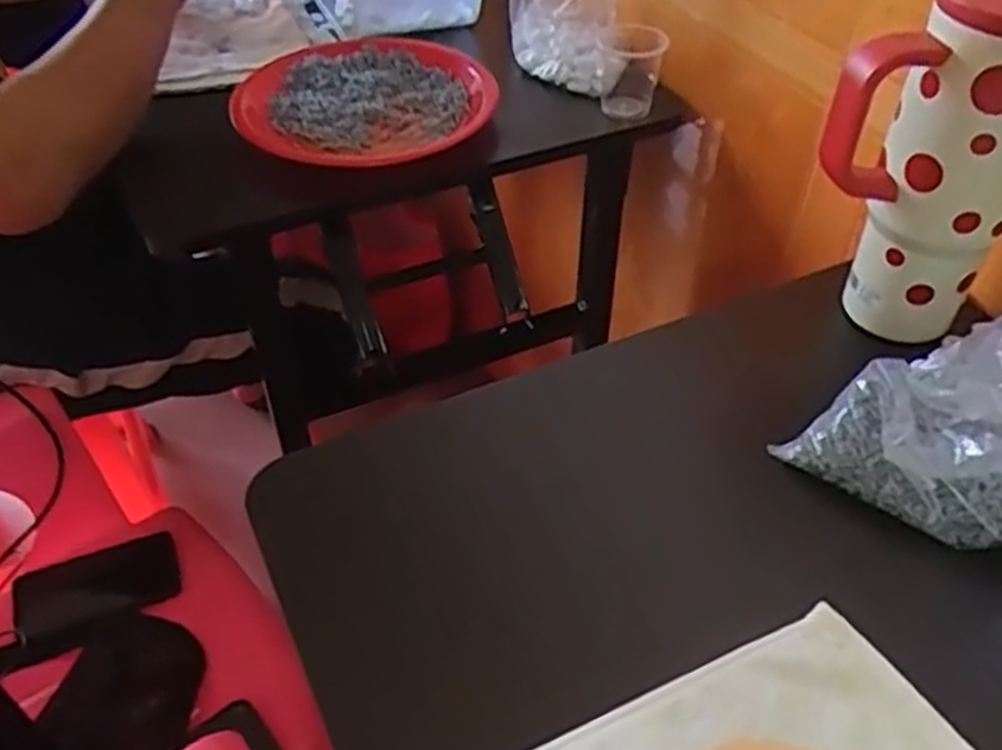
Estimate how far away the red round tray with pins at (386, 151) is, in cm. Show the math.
Opposite edges: (229, 101), (498, 101)
Physical size across the view ≈ 24.1 cm
Size in pixels = 498 − 229 = 269 px
Focal length ≈ 870 px
Depth = focal length × physical size ÷ size in pixels = 870 × 24.1 ÷ 269 = 77.9 cm
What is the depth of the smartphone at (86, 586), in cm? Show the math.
Opposite edges: (13, 611), (178, 561)
Physical size across the view ≈ 18.5 cm
Size in pixels = √((178 − 13)² + (611 − 561)²) = 172 px
Depth = focal length × physical size ÷ size in pixels = 870 × 18.5 ÷ 172 = 93.6 cm
